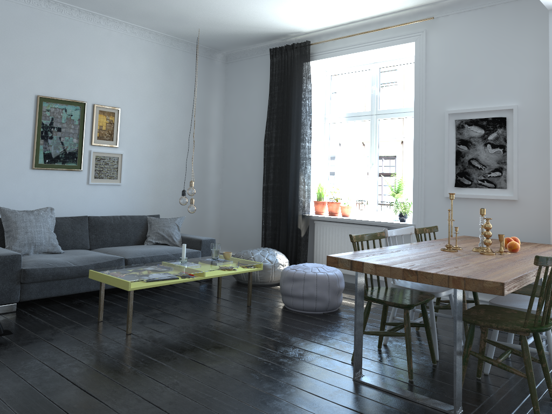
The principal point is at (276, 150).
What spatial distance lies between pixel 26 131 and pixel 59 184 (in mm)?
680

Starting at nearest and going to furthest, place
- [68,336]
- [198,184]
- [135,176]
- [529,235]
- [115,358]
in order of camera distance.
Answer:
[115,358]
[68,336]
[529,235]
[135,176]
[198,184]

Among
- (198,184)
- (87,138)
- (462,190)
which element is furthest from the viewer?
(198,184)

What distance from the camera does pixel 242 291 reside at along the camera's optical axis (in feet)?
16.4

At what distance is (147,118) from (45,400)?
4.25 m

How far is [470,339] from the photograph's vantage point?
264 cm

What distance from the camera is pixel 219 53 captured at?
7134 mm

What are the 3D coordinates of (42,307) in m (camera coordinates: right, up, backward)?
(-2.03, -1.37, -4.13)

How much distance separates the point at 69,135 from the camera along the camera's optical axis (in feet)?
18.0

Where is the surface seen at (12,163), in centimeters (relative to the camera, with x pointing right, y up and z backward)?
(-279, -14, -503)

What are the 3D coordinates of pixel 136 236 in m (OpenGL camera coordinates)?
(-1.65, -1.02, -5.59)

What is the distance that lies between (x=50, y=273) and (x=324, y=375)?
261 cm

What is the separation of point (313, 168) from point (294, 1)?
7.43 ft

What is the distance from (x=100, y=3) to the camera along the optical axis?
5.34 meters

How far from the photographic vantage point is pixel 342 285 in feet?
14.4

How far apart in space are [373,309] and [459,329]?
2.08m

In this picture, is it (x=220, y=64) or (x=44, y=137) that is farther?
(x=220, y=64)

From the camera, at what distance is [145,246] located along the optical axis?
5.45 m

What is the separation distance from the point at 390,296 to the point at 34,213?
11.5 ft

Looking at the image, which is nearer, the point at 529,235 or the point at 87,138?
the point at 529,235

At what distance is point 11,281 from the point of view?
12.9 ft

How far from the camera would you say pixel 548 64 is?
4.33 metres

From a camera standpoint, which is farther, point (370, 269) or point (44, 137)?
point (44, 137)
